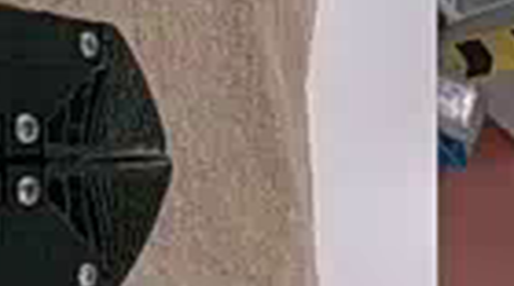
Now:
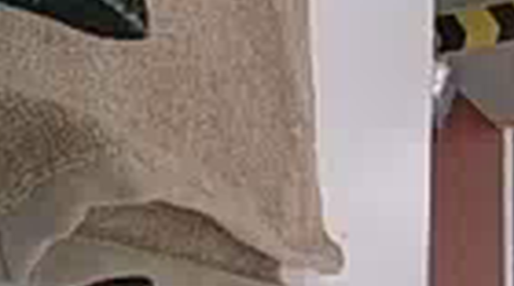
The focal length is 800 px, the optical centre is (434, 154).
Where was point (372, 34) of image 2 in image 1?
[371, 53]
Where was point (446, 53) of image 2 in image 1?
[473, 78]
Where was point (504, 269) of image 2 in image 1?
out of view
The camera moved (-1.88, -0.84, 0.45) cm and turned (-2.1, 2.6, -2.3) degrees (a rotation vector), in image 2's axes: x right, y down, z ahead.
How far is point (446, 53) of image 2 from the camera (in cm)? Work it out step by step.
In image 1: (473, 78)
Lens distortion: small
Without the rotation = (473, 78) rotated by (2.1, -2.6, 2.3) degrees = (440, 49)
Disparity in x = 440 - 446 = -6 px, too small to triangulate
Depth ≈ 246.7 cm
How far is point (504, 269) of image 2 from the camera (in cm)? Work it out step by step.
In image 1: out of view, so can't triangulate
Depth ≈ 303.2 cm
